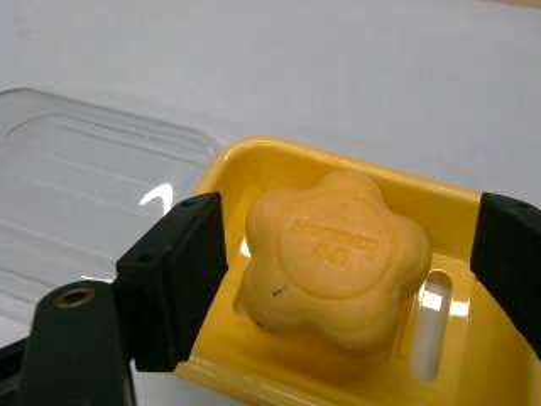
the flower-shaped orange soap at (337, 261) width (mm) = 59
